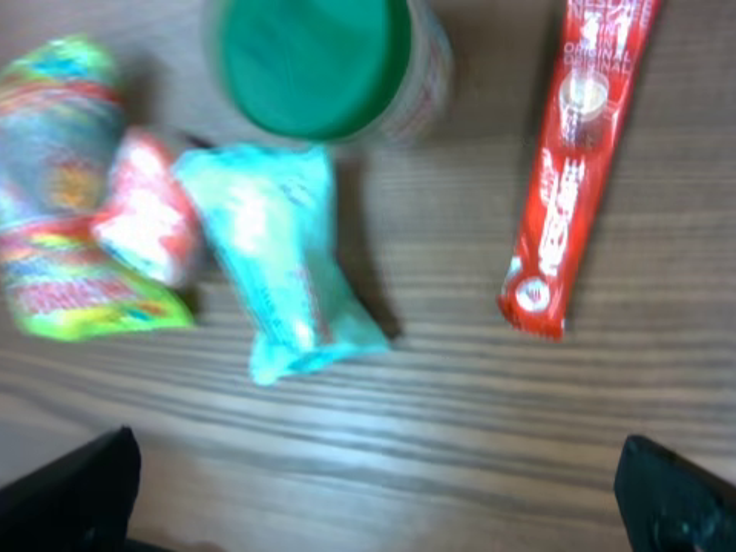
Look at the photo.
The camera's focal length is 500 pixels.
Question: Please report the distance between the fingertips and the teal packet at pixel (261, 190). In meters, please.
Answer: 0.160 metres

